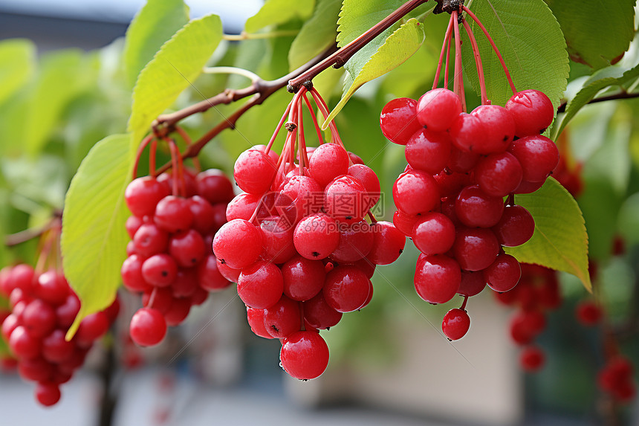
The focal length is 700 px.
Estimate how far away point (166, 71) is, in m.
0.175
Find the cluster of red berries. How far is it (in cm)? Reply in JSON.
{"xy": [302, 244], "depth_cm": 13.0}
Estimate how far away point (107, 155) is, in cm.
20.2
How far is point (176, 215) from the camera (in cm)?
18.7
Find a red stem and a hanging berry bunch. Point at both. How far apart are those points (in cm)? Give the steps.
Red stem: at (493, 47), depth ≈ 14.1 cm
Hanging berry bunch: at (466, 180), depth ≈ 13.8 cm
Gap across the image ≈ 2.8 cm
Depth gap = 14.1 - 13.8 = 0.3 cm
Distance = √(gap across the image² + depth gap²) = √(2.8² + 0.3²) = 2.8 cm
